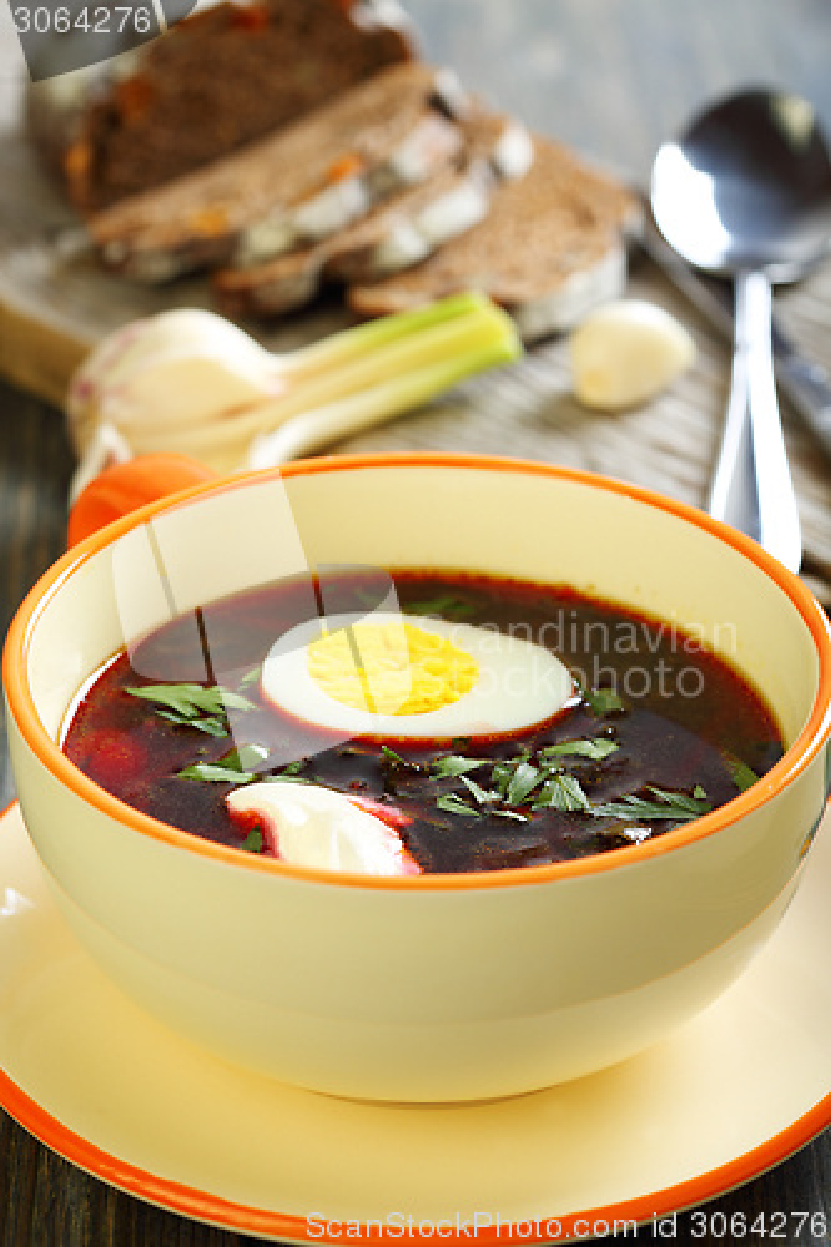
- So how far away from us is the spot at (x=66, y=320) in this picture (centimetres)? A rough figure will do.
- 55 centimetres
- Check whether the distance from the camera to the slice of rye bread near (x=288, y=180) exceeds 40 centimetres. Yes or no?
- yes
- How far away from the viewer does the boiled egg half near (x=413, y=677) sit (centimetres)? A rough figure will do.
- 32 centimetres
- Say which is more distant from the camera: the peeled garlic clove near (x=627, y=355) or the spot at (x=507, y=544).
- the peeled garlic clove near (x=627, y=355)
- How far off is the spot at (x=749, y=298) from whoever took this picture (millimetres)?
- 544 millimetres
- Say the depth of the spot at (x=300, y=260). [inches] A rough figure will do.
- 22 inches
